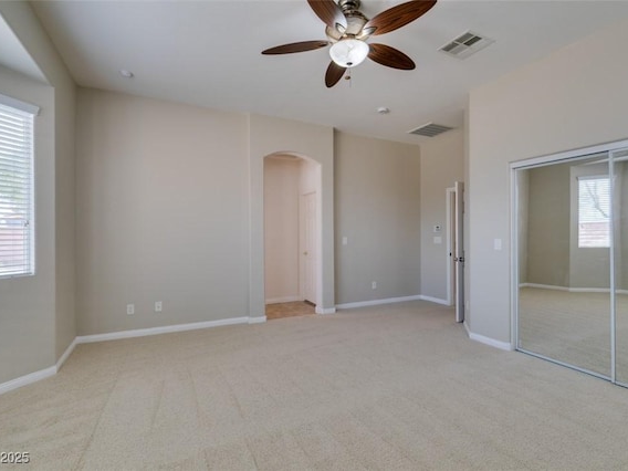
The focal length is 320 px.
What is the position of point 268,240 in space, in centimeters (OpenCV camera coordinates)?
(-91, 10, 635)

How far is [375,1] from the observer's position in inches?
93.7

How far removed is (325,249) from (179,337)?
8.20ft

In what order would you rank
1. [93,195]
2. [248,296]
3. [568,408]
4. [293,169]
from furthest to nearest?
1. [293,169]
2. [248,296]
3. [93,195]
4. [568,408]

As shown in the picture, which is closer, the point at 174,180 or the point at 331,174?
the point at 174,180

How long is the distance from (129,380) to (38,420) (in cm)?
68

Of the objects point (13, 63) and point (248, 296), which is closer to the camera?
point (13, 63)

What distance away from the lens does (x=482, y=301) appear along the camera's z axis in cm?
383

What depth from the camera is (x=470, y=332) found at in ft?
13.1

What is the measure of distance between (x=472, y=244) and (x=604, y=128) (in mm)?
1702

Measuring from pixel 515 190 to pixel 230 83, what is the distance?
3.52 meters

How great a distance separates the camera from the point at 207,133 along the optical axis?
14.9 feet

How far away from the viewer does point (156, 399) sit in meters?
2.56

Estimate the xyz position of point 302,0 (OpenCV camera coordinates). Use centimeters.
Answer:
(-9, -178, 240)

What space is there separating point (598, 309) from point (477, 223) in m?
1.43

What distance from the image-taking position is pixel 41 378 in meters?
2.91

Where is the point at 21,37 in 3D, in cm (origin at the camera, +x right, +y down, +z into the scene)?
(-217, -147, 240)

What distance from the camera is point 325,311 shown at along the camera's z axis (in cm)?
524

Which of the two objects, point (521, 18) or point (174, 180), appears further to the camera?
point (174, 180)

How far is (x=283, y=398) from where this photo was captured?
2551 mm

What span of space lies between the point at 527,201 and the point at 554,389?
1.93 meters

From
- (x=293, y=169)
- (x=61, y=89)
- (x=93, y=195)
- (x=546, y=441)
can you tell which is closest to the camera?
(x=546, y=441)

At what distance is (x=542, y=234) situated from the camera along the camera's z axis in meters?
3.49
